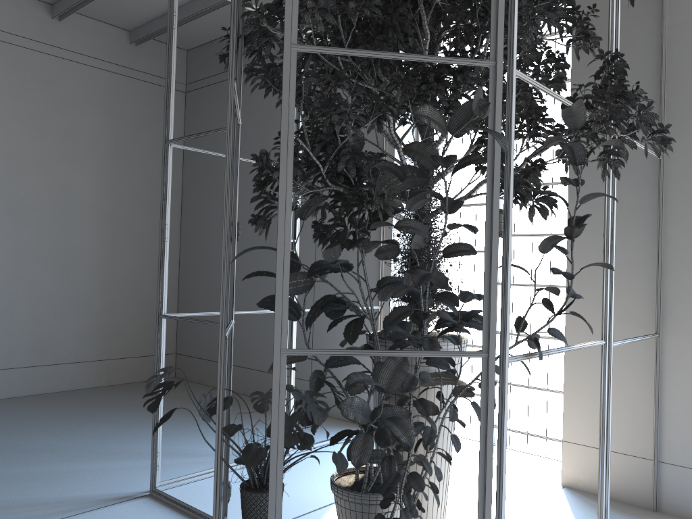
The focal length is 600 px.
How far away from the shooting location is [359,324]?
118 inches

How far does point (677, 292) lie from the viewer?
149 inches

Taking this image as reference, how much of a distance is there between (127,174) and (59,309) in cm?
179

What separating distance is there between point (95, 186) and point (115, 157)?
44 centimetres

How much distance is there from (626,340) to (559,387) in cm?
160

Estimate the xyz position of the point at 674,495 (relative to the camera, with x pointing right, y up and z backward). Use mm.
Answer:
(2052, -1470, -3740)

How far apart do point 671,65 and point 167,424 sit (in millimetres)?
4942

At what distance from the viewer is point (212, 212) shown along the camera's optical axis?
24.4ft

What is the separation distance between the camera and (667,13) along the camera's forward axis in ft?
12.7

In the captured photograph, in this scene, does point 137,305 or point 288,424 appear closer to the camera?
point 288,424

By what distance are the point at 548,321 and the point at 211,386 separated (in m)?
5.58

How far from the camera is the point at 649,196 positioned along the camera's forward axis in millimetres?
3899

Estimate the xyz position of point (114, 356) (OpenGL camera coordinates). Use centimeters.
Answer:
(-280, -117, -725)

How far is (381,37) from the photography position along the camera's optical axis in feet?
9.40

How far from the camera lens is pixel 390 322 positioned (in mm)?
2349

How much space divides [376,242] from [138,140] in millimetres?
5358

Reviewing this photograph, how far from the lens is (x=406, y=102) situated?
3.10 metres

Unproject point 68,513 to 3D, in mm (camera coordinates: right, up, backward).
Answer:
(-1611, -1477, -3480)

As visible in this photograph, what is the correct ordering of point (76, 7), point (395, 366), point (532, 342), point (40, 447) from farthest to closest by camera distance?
point (76, 7) > point (40, 447) > point (532, 342) > point (395, 366)

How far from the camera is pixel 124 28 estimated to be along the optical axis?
7.28 meters

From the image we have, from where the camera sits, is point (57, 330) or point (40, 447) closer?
point (40, 447)

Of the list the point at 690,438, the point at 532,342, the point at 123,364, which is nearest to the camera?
the point at 532,342
